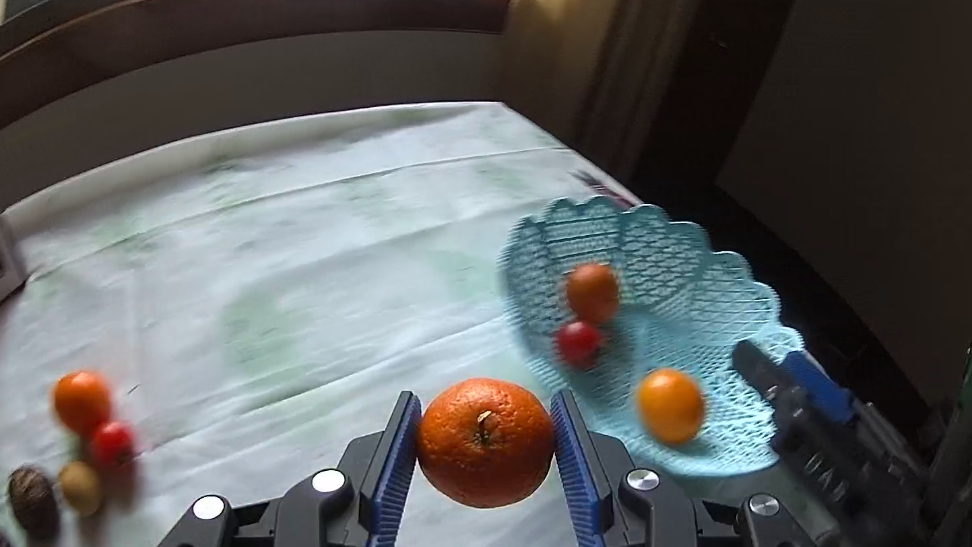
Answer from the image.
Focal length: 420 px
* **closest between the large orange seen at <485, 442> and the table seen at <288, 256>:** The large orange
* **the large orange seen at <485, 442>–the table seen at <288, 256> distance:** 22 centimeters
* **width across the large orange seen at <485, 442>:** 4 centimeters
